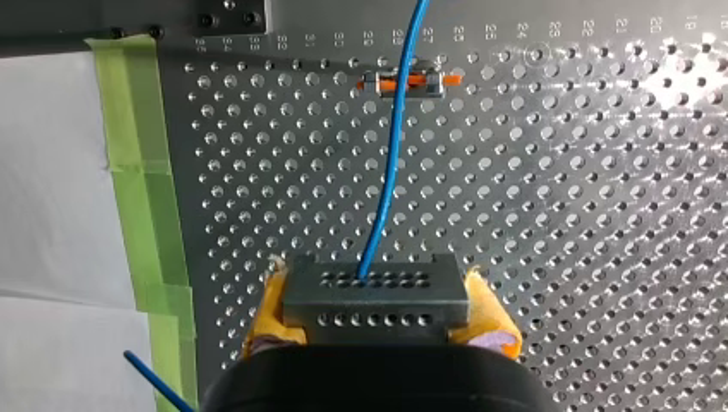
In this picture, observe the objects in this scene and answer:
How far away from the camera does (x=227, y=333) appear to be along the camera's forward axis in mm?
429

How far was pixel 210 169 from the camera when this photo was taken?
390 mm

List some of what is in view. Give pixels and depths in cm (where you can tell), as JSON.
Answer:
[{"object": "table", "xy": [601, 213], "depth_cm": 35.6}, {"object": "connector", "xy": [375, 297]}, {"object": "cable", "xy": [388, 172]}, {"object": "clip", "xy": [411, 83]}]

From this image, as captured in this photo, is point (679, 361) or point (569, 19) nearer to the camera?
point (569, 19)

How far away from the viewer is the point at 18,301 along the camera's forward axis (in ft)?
1.495

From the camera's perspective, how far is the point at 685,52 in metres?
0.321

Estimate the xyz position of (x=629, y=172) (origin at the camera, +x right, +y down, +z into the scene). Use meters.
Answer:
(0.175, -0.032, 0.346)

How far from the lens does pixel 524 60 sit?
33.6 cm

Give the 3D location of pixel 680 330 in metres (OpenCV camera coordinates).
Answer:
(0.226, 0.079, 0.373)

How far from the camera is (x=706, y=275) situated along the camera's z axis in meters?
0.357

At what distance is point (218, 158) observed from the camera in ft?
1.272

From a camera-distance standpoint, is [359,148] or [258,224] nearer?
[359,148]

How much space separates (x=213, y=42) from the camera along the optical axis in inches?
14.31

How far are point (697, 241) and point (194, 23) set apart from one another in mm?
376

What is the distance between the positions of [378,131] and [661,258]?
0.215 metres

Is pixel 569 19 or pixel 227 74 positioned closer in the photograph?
pixel 569 19

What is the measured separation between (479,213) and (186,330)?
0.853 ft

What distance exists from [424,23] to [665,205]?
0.201 metres
